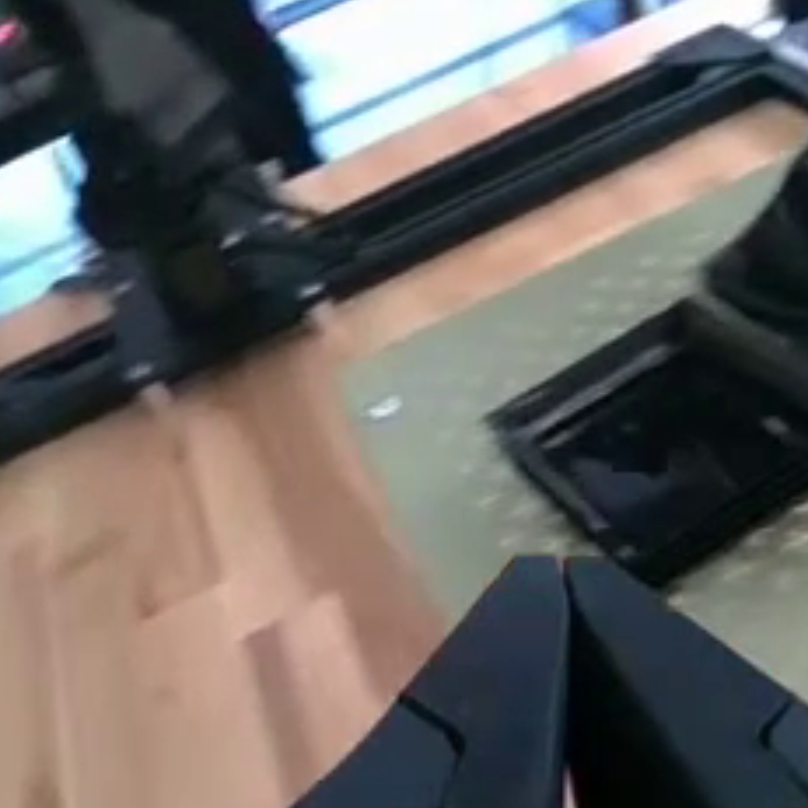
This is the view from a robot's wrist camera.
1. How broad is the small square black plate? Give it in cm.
5.8 cm.
